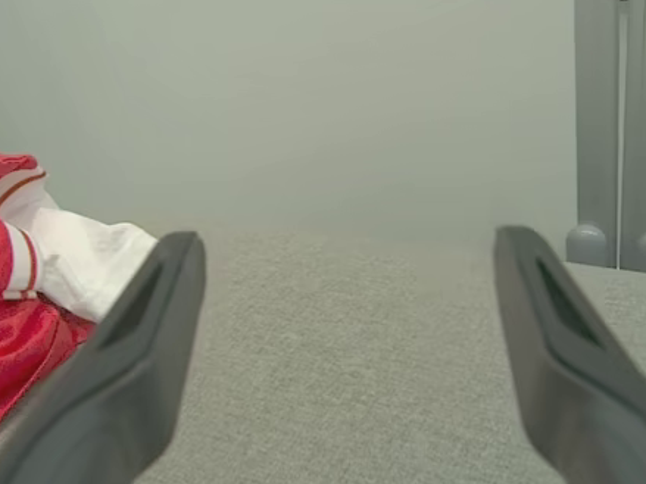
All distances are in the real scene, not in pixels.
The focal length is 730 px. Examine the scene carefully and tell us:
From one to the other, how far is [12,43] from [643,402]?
3.689 feet

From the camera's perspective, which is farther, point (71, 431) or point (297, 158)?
point (297, 158)

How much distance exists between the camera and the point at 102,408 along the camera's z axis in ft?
0.273

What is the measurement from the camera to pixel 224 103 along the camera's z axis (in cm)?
88.9

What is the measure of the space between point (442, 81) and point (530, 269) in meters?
0.654

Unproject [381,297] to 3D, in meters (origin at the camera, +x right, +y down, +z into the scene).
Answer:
(0.034, 0.032, 0.422)

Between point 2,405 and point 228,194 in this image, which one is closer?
point 2,405

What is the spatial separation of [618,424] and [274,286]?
37.6 centimetres

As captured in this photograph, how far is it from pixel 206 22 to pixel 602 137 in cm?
46.2

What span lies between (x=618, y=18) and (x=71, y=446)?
0.644m

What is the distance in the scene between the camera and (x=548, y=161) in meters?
0.709

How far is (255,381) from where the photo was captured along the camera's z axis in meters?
0.363

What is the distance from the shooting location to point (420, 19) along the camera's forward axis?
0.707 meters

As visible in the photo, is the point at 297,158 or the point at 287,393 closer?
the point at 287,393

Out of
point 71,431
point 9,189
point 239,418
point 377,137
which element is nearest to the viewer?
point 71,431

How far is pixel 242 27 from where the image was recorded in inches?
32.29

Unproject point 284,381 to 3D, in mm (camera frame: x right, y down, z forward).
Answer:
(-18, 68, 360)

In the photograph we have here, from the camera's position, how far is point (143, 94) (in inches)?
37.60

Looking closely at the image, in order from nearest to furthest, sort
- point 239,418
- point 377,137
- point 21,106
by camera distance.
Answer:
point 239,418 < point 377,137 < point 21,106

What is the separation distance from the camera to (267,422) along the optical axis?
334 mm

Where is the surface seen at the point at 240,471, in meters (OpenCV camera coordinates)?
(-0.034, 0.096, 0.311)

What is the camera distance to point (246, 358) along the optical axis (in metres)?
0.381

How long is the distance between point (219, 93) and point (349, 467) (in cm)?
65.5
